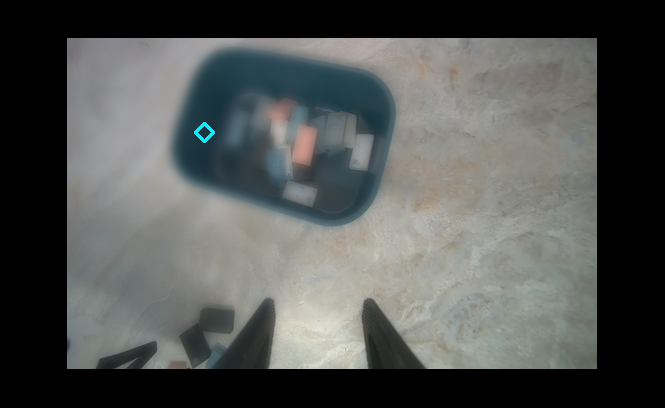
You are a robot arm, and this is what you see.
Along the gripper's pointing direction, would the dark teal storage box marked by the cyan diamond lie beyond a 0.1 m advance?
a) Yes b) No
a) Yes
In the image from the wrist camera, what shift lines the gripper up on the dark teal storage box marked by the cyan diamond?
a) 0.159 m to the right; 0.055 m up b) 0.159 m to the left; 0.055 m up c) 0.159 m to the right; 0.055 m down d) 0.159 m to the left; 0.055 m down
b) 0.159 m to the left; 0.055 m up
